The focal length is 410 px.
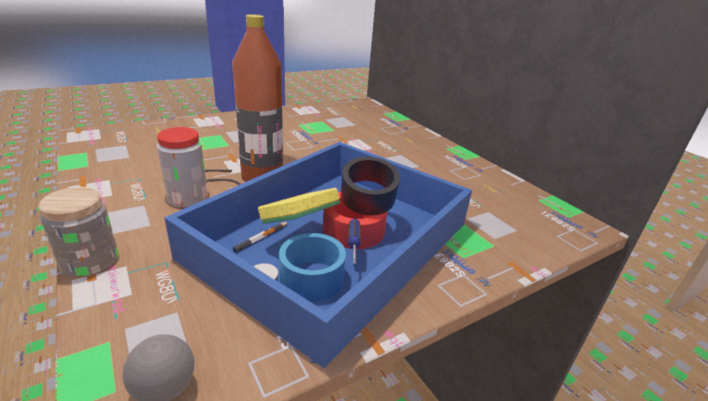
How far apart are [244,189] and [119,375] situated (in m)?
0.32

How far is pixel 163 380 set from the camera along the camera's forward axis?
1.291 feet

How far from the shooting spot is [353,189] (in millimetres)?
642

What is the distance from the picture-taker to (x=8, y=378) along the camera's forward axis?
1404mm

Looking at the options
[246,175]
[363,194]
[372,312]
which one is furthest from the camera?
[246,175]

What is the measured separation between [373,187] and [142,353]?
53.6 centimetres

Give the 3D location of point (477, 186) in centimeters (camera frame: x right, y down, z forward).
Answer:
(27.3, -3.1, 89.7)

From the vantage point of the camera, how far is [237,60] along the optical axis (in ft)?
2.36

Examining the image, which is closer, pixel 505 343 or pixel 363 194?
pixel 363 194

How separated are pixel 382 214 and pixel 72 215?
1.421 ft

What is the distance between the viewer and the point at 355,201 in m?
0.66

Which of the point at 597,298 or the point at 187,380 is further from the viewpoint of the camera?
the point at 597,298

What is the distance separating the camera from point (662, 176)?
697mm

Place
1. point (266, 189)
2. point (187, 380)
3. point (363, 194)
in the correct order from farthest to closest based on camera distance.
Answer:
point (266, 189) → point (363, 194) → point (187, 380)

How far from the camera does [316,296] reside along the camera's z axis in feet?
1.82

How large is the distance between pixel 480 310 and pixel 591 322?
0.45m

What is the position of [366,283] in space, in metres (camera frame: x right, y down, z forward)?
(0.015, 0.100, 0.492)

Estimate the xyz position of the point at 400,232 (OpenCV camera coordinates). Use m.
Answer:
(0.081, 0.057, 0.716)

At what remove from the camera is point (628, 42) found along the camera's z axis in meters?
0.70

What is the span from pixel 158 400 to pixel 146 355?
0.05 m

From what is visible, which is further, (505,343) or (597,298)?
(505,343)

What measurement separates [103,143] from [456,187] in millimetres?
801

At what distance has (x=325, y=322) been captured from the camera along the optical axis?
43.7 centimetres
